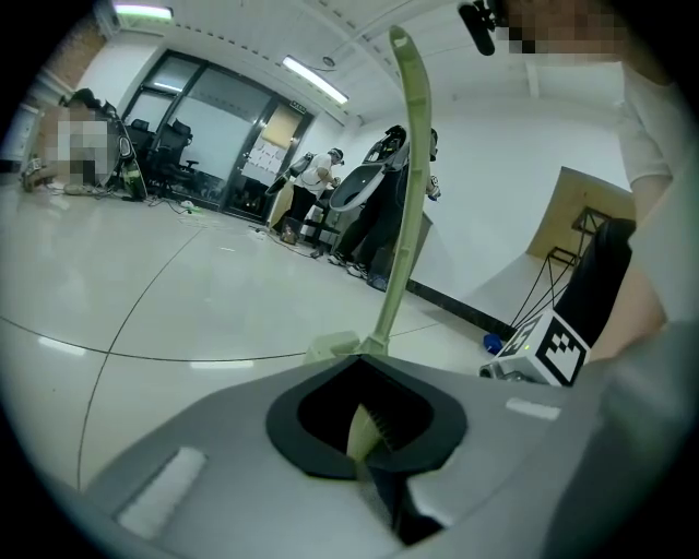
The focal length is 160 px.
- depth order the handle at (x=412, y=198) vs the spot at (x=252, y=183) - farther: The spot at (x=252, y=183).
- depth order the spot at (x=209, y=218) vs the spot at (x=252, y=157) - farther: The spot at (x=252, y=157).
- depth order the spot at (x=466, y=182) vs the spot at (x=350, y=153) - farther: The spot at (x=350, y=153).
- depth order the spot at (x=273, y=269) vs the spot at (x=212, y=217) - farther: The spot at (x=212, y=217).
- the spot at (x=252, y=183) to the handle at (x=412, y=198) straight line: 3.53 m.
